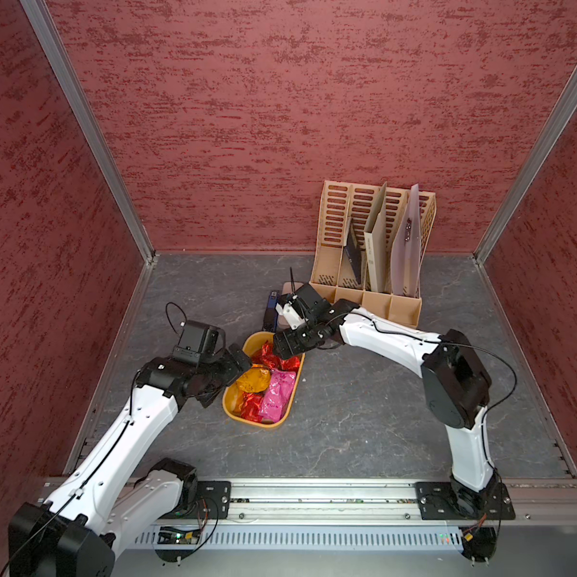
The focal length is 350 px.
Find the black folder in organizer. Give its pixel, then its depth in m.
(355, 253), 1.039 m
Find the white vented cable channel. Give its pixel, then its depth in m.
(195, 539), 0.722 m
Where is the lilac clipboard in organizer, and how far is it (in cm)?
(406, 253), 119.2 cm
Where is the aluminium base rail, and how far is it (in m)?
(283, 503), 0.768 m
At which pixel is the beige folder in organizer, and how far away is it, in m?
(374, 232), 0.866 m
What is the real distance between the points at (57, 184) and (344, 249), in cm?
74.6
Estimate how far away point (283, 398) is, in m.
0.84
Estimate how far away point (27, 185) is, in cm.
71.5
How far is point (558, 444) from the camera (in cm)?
86.7
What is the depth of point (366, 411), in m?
0.88
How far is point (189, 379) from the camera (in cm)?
55.3
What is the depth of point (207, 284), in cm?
114.9
